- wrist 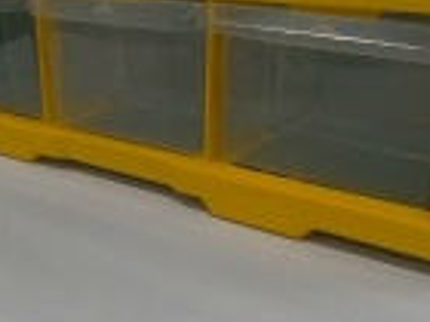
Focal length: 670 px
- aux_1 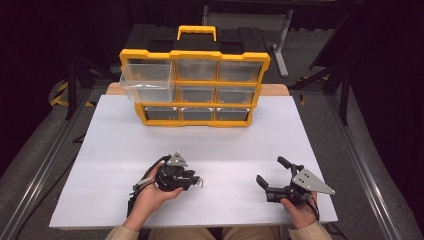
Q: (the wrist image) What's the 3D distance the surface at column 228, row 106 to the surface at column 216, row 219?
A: 0.059 meters
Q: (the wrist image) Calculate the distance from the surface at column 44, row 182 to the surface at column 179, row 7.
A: 0.134 meters
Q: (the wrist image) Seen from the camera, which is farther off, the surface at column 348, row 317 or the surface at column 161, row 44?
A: the surface at column 161, row 44
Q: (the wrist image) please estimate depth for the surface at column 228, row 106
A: 0.343 meters
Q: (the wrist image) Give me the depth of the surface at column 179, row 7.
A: 0.333 meters
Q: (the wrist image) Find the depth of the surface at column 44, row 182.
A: 0.392 meters
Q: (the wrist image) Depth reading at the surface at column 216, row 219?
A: 0.350 meters
